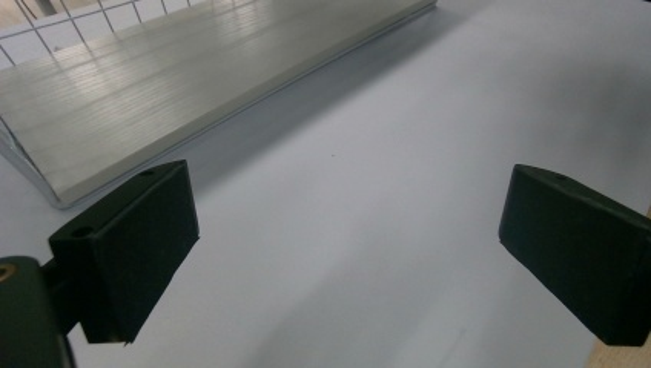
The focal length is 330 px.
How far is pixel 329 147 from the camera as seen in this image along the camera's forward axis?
0.224 m

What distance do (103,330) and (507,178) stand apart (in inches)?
8.59

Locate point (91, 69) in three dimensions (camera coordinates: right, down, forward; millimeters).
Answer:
(-180, -88, 253)

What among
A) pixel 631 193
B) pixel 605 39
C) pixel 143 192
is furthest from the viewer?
pixel 605 39

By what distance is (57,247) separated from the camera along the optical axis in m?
0.061

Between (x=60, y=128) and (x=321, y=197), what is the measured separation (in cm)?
17.2

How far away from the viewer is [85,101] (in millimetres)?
228

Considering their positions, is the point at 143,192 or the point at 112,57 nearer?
the point at 143,192

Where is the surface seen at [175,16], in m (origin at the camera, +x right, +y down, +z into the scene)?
(-0.141, -0.159, 0.312)

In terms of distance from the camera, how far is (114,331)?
0.217ft

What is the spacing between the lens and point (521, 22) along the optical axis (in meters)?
0.354

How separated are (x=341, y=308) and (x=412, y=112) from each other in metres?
0.158

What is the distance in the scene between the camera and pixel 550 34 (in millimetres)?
338

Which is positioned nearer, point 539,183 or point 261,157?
point 539,183

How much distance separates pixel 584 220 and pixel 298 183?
0.494ft

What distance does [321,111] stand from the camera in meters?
0.248

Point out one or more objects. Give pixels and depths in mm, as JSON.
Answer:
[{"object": "bare white tabletop", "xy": [369, 200], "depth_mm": 197}]

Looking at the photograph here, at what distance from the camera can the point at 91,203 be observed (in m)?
0.187
